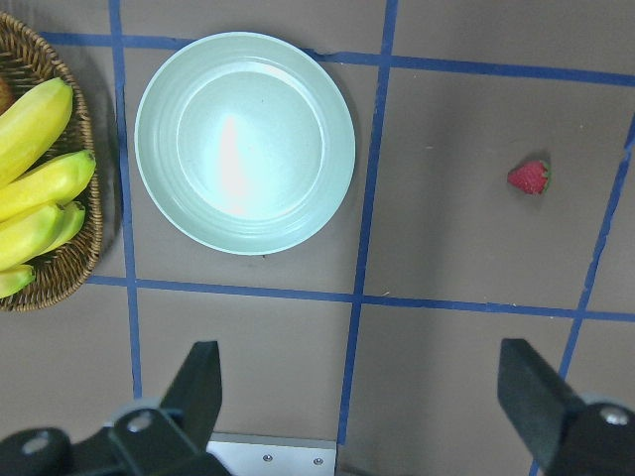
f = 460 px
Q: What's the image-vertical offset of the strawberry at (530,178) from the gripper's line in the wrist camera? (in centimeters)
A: 3.7 up
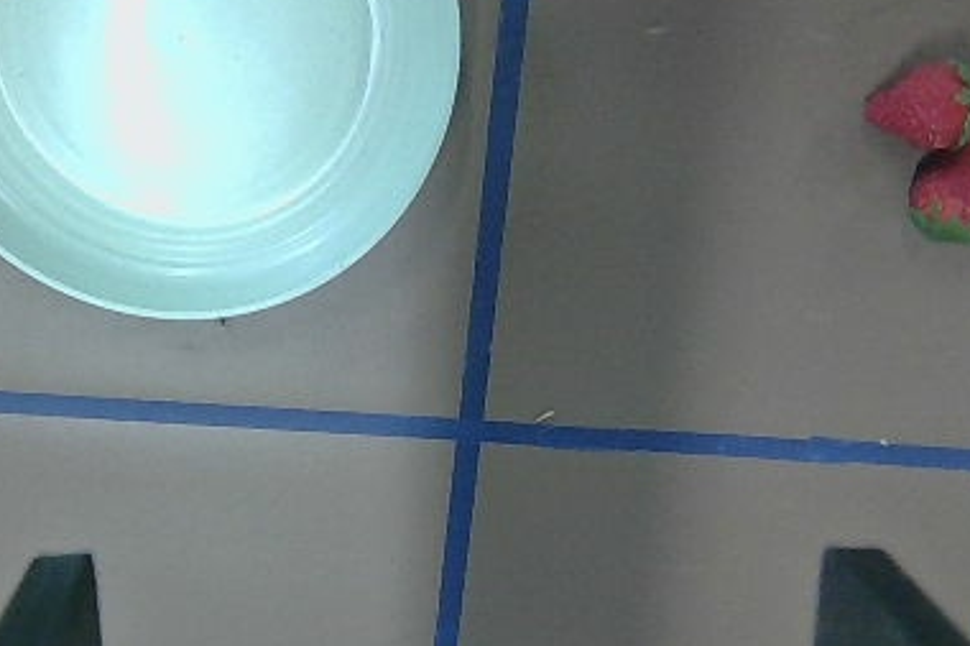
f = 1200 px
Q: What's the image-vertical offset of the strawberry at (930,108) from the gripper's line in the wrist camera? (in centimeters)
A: 4.6 up
